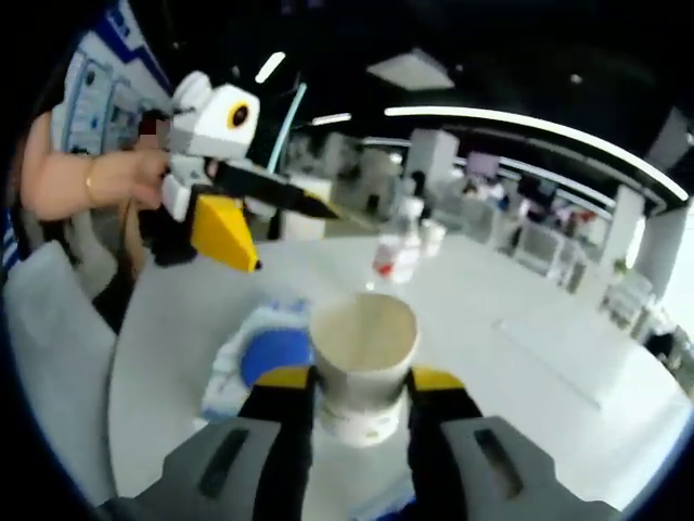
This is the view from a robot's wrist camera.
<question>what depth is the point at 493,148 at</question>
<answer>401.3 cm</answer>
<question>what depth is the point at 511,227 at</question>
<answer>200.5 cm</answer>
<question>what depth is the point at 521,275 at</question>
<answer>64.8 cm</answer>
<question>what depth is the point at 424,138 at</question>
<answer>475.6 cm</answer>
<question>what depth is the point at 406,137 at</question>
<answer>490.2 cm</answer>
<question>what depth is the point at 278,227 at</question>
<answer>71.1 cm</answer>
